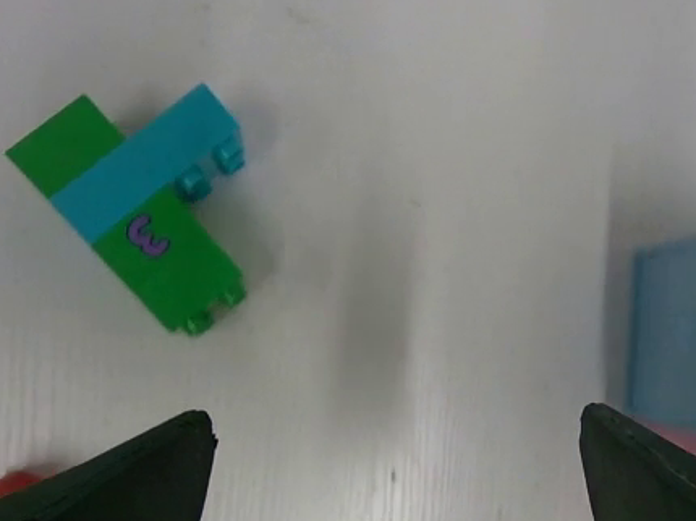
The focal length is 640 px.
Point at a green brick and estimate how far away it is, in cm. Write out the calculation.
Location: (78, 135)
Opposite edges: (26, 175), (103, 116)
Span in pixels = √((103 - 26)² + (175 - 116)²) = 97 px
Physical span ≈ 3.1 cm
Depth = focal length × physical span / span in pixels = 640 × 3.1 / 97 = 20.5 cm
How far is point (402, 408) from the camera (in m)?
0.260
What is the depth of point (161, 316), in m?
0.210
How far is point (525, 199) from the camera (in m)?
0.268
